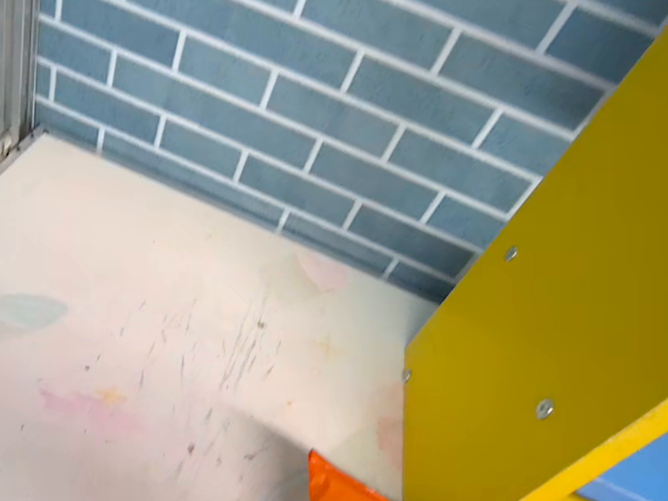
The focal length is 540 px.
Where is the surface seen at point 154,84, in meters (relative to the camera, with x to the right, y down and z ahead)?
(-0.182, -0.155, 0.529)

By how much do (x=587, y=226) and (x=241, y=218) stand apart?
306 millimetres

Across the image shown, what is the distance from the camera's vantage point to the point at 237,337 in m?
0.441

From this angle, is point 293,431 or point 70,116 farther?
point 70,116

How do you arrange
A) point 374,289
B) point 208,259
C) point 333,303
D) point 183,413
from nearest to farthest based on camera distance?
point 183,413, point 208,259, point 333,303, point 374,289

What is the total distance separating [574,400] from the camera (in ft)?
0.981

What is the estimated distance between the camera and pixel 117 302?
0.408 metres

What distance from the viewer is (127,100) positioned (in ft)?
1.772

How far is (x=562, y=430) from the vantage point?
0.296 metres

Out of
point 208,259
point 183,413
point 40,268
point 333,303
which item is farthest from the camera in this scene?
point 333,303

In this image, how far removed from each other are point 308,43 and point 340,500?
0.357m

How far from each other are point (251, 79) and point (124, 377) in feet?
0.950

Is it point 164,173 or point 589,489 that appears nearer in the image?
point 589,489

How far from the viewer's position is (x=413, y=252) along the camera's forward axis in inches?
24.07

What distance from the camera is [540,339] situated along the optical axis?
0.345m

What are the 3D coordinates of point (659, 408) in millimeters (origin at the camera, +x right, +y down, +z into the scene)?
(122, 60, 260)

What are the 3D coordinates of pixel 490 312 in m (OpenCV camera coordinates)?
(0.096, 0.041, 0.406)

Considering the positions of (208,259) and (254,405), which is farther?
(208,259)

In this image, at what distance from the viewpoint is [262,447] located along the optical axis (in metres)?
0.379

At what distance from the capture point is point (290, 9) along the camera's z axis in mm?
486

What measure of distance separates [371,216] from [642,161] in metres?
0.280

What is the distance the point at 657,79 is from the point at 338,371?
0.863 ft

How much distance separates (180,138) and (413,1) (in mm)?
242
